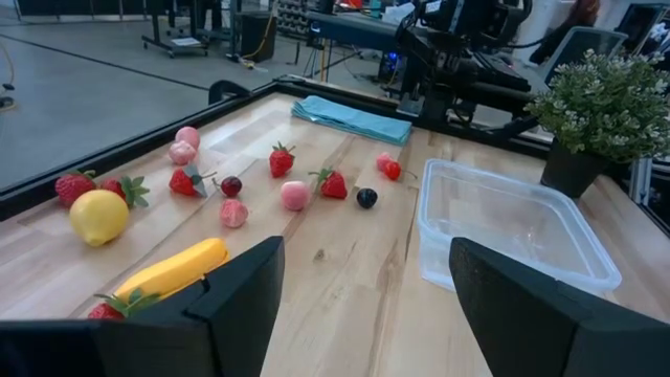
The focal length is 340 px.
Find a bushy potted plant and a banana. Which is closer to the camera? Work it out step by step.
Bushy potted plant: at (606, 105), depth ~ 45.9 cm
Banana: at (172, 269), depth ~ 25.6 cm
Compare the depths: 25.6 < 45.9
Answer: banana
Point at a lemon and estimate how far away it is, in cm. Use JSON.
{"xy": [99, 218], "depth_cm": 30.4}
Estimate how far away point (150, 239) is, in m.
0.325
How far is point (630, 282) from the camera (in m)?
0.388
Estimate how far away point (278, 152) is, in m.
0.470
